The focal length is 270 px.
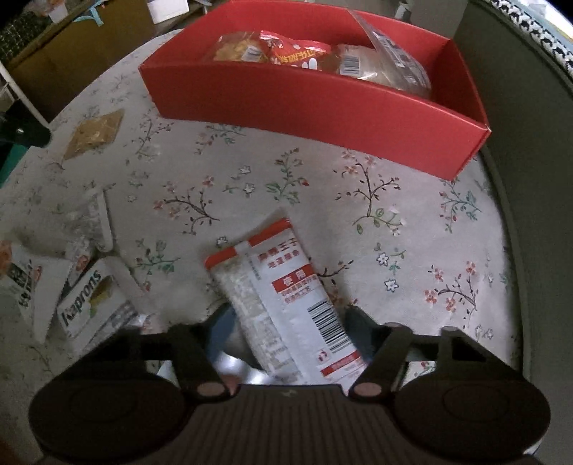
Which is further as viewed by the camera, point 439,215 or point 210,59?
point 210,59

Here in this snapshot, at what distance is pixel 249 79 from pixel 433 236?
0.590ft

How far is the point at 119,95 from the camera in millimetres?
257

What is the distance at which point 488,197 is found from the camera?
0.624 ft

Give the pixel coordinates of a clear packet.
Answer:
[96,222]

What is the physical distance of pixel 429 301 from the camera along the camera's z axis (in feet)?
0.536

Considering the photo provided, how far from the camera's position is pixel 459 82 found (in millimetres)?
173

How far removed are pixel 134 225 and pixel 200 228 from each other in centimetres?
5.9

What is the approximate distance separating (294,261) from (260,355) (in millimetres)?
63

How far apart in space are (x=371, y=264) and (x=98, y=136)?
0.988ft

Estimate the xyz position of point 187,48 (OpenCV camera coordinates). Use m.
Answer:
(-0.109, -0.216, 0.212)

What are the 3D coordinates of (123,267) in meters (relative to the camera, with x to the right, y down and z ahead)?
(-0.123, 0.014, 0.171)

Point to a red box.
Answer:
(322, 104)

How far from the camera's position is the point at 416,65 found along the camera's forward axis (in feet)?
0.619

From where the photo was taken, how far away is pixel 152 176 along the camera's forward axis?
20.4 centimetres

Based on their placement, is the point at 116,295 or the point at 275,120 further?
the point at 275,120

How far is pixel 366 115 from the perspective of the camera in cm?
16.9

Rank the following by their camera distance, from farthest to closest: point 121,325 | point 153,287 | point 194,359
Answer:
point 153,287 → point 121,325 → point 194,359

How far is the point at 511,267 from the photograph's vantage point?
0.174m
